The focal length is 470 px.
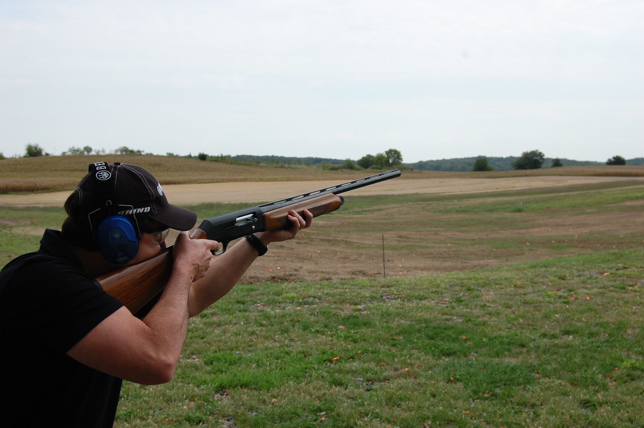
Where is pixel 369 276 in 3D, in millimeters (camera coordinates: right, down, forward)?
(1270, 1683, 12602)

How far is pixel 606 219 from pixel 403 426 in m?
24.5

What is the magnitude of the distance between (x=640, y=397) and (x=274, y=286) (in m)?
6.59

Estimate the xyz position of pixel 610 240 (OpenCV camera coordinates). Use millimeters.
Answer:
(11483, 1067, 18641)

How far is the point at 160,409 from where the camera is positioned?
4.57 m

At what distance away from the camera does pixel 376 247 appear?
1798 centimetres

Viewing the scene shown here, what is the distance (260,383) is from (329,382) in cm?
76

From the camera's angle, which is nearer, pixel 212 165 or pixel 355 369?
pixel 355 369

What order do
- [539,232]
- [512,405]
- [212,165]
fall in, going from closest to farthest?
[512,405]
[539,232]
[212,165]

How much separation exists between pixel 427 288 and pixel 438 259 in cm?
664

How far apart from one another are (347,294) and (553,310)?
3.60 meters

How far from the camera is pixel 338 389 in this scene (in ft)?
16.4

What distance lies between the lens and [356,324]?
716cm

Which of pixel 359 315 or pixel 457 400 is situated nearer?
pixel 457 400

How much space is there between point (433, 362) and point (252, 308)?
11.3 ft

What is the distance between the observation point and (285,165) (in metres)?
71.9

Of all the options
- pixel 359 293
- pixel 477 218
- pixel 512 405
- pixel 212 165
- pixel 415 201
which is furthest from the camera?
pixel 212 165

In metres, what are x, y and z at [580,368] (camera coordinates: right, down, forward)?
(3.11, 1.85, 5.62)

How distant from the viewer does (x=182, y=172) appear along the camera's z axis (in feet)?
188

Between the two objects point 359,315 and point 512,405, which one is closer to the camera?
point 512,405

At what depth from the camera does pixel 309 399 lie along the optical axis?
15.6 ft

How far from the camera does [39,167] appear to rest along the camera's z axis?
55688mm

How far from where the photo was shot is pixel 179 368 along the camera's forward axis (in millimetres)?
5441
